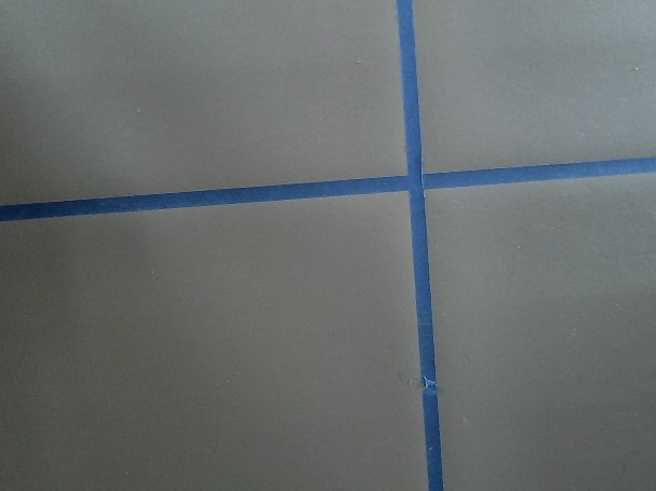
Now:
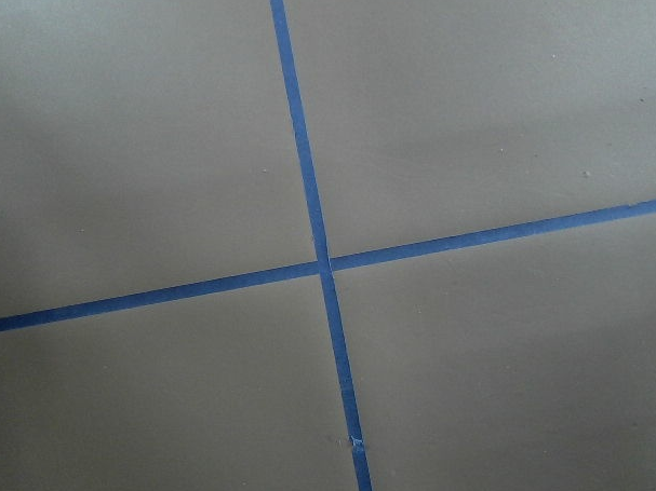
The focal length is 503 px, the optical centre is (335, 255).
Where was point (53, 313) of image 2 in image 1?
[97, 204]
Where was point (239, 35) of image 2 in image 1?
out of view
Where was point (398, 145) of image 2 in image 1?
[518, 48]
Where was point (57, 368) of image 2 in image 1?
[98, 267]
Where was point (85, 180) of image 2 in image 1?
[145, 50]
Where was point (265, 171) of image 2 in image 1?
[359, 62]
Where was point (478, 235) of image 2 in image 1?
[596, 166]
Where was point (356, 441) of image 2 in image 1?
[428, 382]
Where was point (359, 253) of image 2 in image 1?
[457, 171]
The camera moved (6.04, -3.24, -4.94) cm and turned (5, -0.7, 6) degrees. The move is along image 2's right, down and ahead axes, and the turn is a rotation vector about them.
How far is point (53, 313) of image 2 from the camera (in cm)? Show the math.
Same point in image 1: (97, 204)
Lens distortion: small
Without the rotation = (97, 204) rotated by (-5, 0.7, -6) degrees = (103, 273)
Disparity in x = 103 - 53 = 50 px
Pixels from centre = 103 - 335 = -232 px
Depth = (focal length * move right - pixels from centre * move ahead) / disparity = (503 * 6.04 - (-232) * (-4.94)) / 50 = (3038.12 - 1146.08) / 50 = 1892.04 / 50 = 37.8 cm
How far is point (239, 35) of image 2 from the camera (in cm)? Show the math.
Same point in image 1: out of view, so can't triangulate
Depth by eye ~ 38.2 cm
